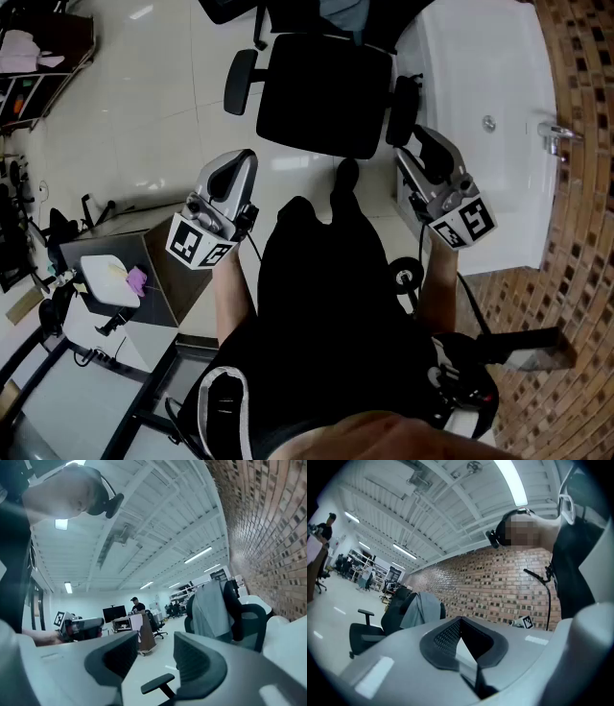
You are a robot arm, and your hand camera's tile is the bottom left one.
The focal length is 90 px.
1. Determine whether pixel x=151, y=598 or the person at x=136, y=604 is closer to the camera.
The person at x=136, y=604
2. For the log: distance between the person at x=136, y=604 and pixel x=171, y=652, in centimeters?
178.9 centimeters
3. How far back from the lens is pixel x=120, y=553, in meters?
2.194 meters
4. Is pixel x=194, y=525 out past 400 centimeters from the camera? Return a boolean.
False
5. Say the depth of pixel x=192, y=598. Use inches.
22.5 inches
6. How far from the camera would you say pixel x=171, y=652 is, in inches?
69.0 inches
